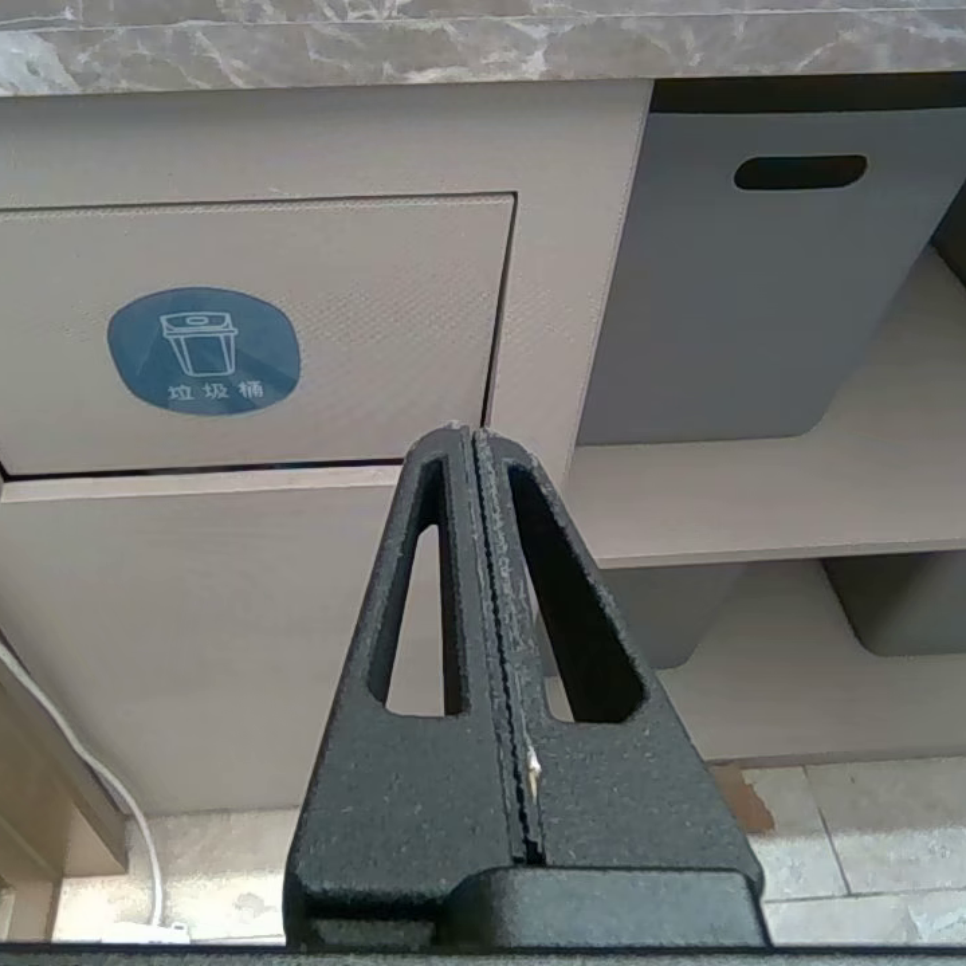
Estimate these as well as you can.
Operator: Would a 0.04 m slot accommodate the sticker widthwise? Yes or no?
Robot: No.
Operator: So how far away from us is the sticker in this picture in metres? Roughly is fine.
Robot: 0.46 m.
